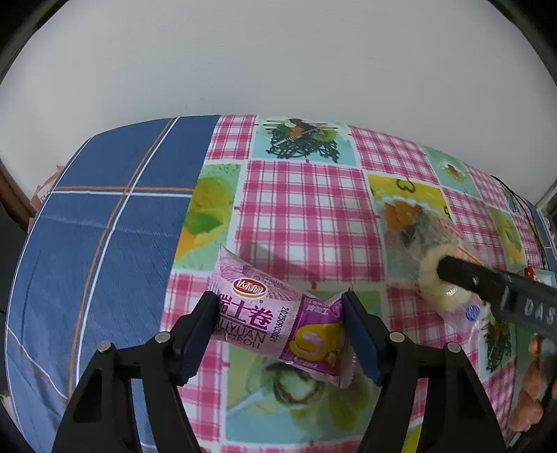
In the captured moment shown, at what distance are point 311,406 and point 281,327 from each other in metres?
0.072

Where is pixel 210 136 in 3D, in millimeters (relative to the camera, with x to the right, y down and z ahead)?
(-81, -126, 229)

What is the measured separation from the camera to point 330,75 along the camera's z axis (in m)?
0.214

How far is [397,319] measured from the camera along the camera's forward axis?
0.142 meters

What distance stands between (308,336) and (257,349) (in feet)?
0.092

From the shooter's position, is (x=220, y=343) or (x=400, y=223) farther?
(x=400, y=223)

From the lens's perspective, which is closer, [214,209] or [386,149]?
[214,209]

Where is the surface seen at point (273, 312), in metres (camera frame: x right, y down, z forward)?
(-0.002, 0.036, 0.102)

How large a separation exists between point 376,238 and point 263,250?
0.098 m

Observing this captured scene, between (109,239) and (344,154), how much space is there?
0.862ft

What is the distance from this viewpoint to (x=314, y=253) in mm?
163

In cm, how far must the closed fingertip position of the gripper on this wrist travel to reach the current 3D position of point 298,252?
4.4

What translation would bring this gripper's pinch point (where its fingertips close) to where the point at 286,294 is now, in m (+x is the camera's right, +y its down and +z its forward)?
(0.005, -0.006, -0.021)

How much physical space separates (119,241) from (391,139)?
1.155 ft

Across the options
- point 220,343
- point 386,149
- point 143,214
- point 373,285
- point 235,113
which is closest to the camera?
point 220,343

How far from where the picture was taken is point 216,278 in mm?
117

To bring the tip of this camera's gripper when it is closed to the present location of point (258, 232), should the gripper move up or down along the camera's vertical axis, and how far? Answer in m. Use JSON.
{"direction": "up", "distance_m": 0.040}

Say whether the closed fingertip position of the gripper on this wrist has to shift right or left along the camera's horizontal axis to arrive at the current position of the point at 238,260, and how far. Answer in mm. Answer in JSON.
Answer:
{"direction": "left", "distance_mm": 23}

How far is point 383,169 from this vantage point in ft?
0.707

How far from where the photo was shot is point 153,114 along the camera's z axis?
254 millimetres

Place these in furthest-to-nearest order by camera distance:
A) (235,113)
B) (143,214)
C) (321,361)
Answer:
(235,113)
(143,214)
(321,361)

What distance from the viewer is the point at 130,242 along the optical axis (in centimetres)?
16.0

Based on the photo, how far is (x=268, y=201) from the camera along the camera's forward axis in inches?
7.28

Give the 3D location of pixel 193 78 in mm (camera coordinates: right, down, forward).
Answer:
(-119, -227, 219)

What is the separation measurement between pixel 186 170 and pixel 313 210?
137 mm

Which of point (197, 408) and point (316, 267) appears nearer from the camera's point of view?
point (197, 408)

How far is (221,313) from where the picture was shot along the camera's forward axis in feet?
0.341
